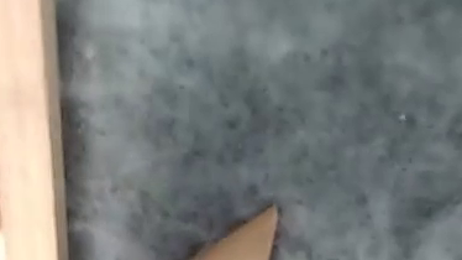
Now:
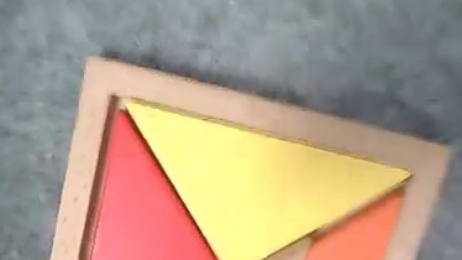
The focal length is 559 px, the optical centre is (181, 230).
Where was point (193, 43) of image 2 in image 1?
out of view
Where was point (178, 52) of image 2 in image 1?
out of view
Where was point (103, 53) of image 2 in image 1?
out of view
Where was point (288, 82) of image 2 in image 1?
out of view
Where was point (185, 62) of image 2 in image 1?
out of view
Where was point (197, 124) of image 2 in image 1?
out of view
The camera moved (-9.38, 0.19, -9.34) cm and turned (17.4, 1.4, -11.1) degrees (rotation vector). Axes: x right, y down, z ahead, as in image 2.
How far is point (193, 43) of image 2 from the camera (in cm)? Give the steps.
Match in image 1: out of view, so can't triangulate
Estimated depth ~ 19.2 cm
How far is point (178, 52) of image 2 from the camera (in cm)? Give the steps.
Match in image 1: out of view, so can't triangulate
Estimated depth ~ 19.3 cm
